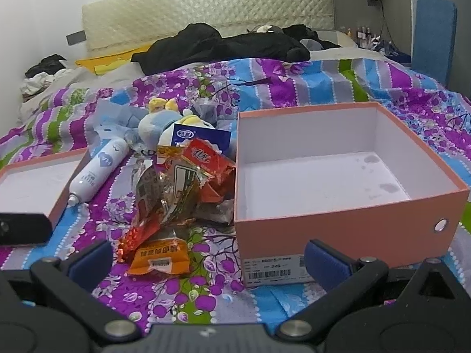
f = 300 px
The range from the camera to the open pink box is 12 inches.
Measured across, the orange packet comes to 2 inches.
